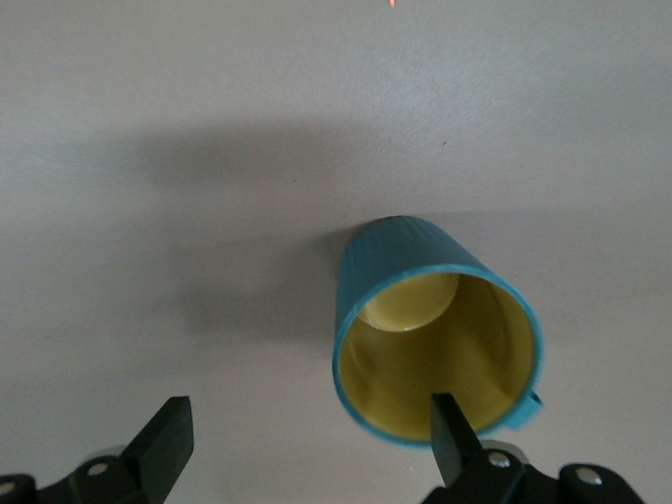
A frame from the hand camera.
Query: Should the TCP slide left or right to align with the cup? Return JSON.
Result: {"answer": "right"}
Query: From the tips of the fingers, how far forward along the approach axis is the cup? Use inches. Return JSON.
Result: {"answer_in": 3.6}
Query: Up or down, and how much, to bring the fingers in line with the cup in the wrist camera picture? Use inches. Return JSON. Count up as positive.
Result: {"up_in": 0.2}
